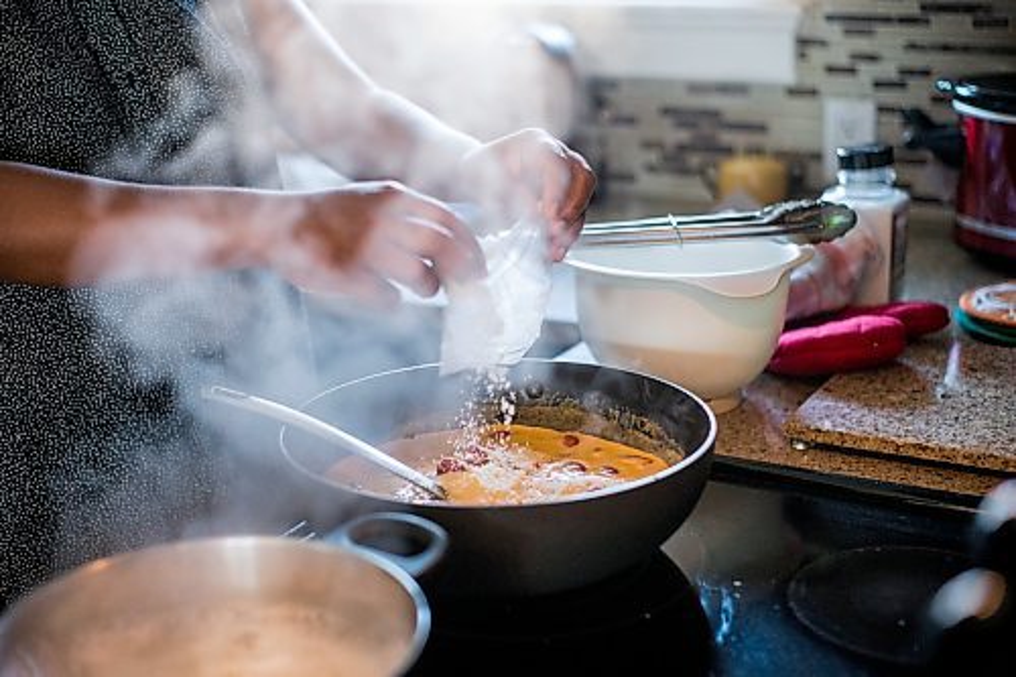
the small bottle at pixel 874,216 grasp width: 8 centimeters
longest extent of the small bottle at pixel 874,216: 15 centimeters
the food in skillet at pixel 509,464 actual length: 25 centimeters
